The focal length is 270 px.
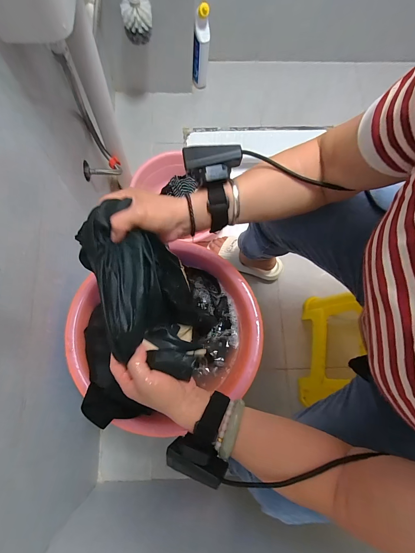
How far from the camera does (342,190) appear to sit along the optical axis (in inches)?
13.77

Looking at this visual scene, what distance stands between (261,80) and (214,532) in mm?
1386

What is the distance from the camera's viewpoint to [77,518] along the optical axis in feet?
1.531

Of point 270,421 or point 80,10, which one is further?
point 80,10

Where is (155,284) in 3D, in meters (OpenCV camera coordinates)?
(-0.066, 0.012, 0.333)

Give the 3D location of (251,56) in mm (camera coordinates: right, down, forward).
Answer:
(154, -801, 1098)

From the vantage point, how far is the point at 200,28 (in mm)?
901

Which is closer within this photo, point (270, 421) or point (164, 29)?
point (270, 421)

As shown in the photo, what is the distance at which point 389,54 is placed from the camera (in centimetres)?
115.2

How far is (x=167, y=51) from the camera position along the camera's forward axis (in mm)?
1003

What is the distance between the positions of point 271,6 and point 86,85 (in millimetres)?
728

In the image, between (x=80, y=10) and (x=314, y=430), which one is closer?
(x=314, y=430)

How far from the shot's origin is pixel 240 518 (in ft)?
1.490

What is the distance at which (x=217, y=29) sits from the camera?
1.014 m

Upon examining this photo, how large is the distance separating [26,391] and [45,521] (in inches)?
9.57

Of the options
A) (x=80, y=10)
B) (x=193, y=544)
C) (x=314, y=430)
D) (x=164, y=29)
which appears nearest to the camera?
(x=314, y=430)

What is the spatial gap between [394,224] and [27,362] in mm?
502

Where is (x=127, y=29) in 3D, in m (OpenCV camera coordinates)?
(-0.222, -0.662, 0.793)

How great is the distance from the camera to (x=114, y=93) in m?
0.986

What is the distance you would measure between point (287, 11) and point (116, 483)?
1497mm

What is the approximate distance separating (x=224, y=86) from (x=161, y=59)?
0.812ft

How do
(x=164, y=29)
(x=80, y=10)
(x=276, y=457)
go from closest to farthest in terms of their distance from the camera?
1. (x=276, y=457)
2. (x=80, y=10)
3. (x=164, y=29)

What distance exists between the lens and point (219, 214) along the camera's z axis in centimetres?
35.9
